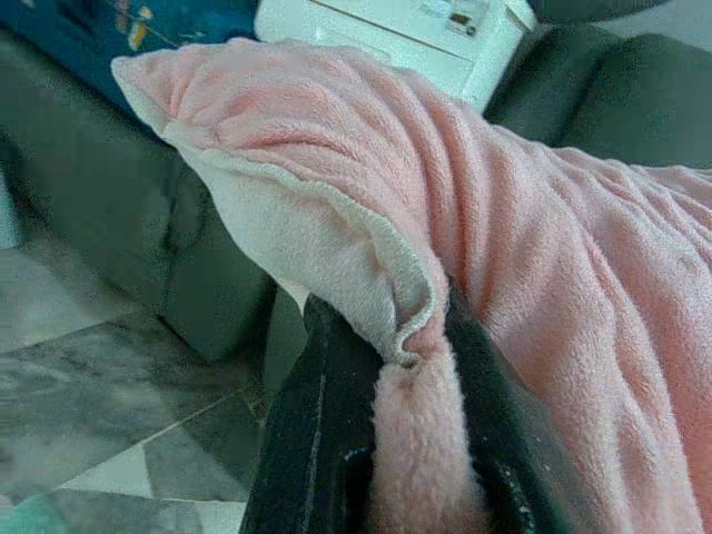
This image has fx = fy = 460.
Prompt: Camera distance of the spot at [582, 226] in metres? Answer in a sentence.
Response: The picture puts the spot at [582, 226] at a depth of 0.113 m.

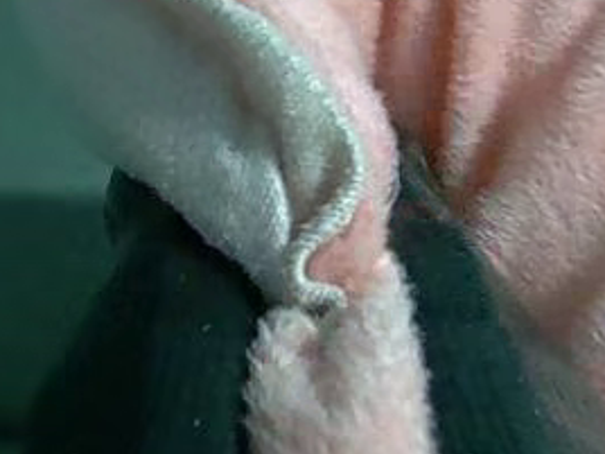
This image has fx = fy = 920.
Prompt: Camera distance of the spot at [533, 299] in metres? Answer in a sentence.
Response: The picture puts the spot at [533, 299] at a depth of 0.087 m.

